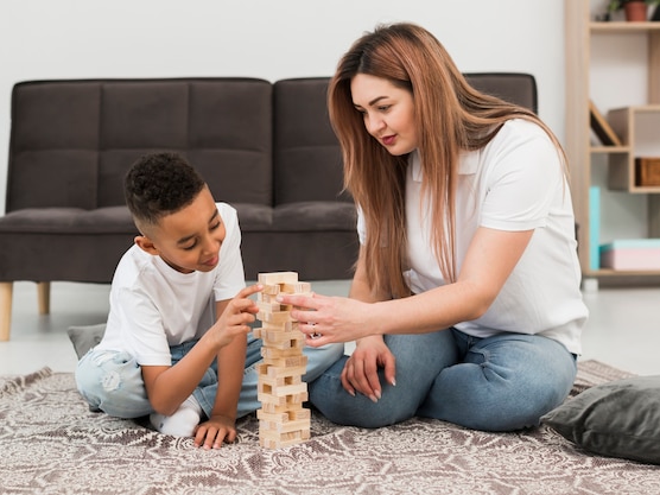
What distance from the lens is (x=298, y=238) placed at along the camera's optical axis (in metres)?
3.11

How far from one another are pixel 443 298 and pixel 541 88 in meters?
3.30

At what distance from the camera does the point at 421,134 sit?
1.64 m

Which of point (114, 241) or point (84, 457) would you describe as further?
point (114, 241)

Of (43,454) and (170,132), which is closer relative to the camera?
(43,454)

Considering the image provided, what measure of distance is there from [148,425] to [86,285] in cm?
298

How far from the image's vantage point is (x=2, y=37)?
14.6ft

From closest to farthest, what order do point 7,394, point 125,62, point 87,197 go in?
1. point 7,394
2. point 87,197
3. point 125,62

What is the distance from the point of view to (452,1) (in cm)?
453

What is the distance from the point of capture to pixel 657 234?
15.0 feet

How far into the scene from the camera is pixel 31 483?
1461 millimetres

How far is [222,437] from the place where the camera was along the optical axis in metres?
1.67

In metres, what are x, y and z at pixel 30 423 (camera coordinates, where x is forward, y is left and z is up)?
(1.87, 0.62, -0.36)

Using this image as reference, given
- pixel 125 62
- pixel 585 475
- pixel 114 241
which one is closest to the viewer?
pixel 585 475

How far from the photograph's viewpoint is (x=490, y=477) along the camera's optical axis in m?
1.46

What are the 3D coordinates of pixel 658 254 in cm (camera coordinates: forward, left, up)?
(438, -157, -3)

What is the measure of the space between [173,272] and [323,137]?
2116 millimetres

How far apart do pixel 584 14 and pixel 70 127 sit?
2.41 meters

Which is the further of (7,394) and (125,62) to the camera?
(125,62)

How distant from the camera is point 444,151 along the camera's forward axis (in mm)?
1656

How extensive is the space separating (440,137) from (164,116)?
2292mm

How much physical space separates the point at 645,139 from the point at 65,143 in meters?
2.84

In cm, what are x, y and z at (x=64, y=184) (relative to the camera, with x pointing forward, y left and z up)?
(367, 107, 25)
